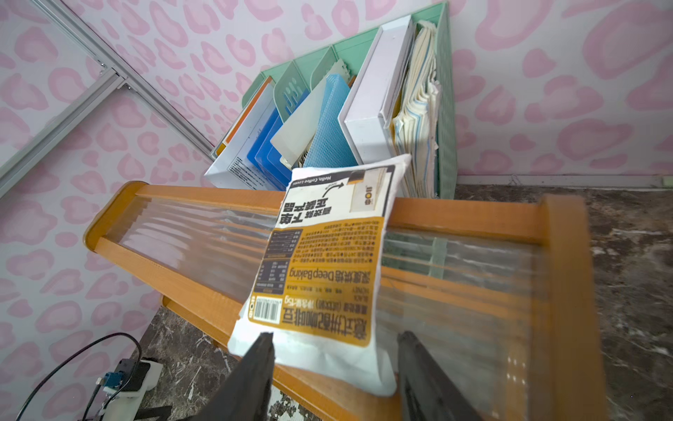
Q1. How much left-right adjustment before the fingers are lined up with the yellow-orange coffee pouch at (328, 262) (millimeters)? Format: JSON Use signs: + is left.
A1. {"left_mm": 4}

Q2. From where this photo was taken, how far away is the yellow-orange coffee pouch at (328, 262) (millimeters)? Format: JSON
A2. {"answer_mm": 123}

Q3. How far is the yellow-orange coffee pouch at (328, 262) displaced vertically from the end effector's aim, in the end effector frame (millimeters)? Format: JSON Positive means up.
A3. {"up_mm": 11}

